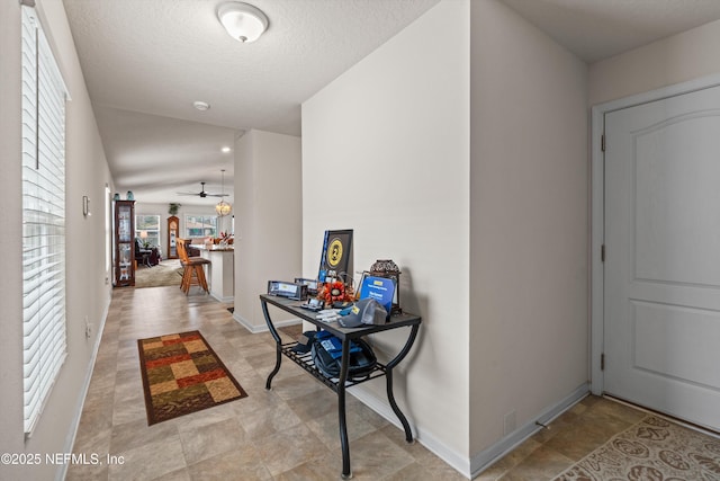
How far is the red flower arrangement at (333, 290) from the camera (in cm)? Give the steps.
Edge pixels: (317, 297), (354, 297)
Physical size: about 23.2 cm
Apparent size = 354 - 317 = 37 px
Focal length: about 350 px
Distance from the camera = focal length * physical size / apparent size = 350 * 23.2 / 37 = 219.5 cm
